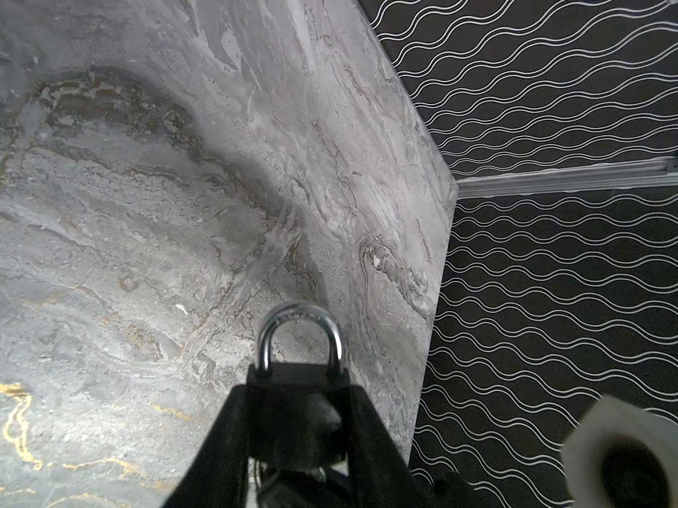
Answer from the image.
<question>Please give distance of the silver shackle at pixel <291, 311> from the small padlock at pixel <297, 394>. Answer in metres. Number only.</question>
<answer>0.022</answer>
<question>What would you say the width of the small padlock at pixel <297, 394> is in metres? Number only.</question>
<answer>0.031</answer>
